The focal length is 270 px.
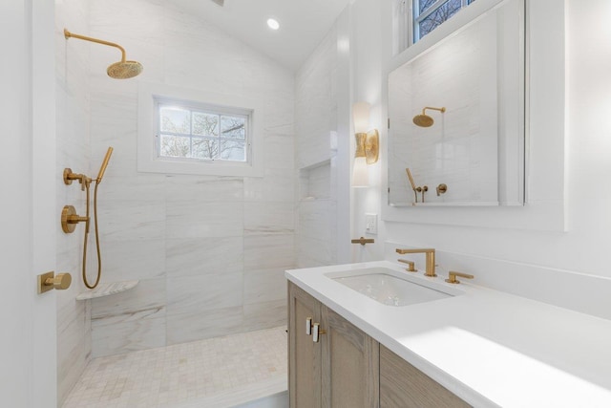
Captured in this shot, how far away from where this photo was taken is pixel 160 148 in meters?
2.27

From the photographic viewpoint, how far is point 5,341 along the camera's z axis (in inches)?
24.0

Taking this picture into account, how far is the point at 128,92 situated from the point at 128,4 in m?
0.68

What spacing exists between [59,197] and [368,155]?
5.79 ft

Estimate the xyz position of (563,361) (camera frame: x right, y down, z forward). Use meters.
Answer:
(0.46, 0.28, 0.48)

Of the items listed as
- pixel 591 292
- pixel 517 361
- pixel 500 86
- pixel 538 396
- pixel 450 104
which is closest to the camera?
pixel 538 396

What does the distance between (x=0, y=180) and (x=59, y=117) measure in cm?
127

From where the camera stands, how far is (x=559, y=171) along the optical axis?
768 mm

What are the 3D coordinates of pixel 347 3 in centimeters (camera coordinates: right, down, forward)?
(26, -127, 173)

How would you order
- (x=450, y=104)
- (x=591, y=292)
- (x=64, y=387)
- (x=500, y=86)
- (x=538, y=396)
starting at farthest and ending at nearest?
(x=64, y=387)
(x=450, y=104)
(x=500, y=86)
(x=591, y=292)
(x=538, y=396)

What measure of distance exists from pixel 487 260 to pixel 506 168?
32 centimetres

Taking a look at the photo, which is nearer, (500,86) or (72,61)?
(500,86)

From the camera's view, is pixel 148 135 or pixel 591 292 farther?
pixel 148 135

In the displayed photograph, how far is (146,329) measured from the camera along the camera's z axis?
6.93ft

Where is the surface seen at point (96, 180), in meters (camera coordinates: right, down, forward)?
(-1.43, -0.16, 1.86)

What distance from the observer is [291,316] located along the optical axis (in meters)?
1.20

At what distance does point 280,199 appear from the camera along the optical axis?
8.44 feet

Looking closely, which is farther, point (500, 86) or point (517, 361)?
point (500, 86)

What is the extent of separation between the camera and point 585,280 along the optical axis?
0.71 meters

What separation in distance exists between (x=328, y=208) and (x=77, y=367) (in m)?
1.94

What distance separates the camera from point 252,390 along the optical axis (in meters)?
1.50

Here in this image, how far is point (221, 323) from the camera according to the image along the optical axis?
2.33 m

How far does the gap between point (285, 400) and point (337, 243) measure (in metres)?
0.95
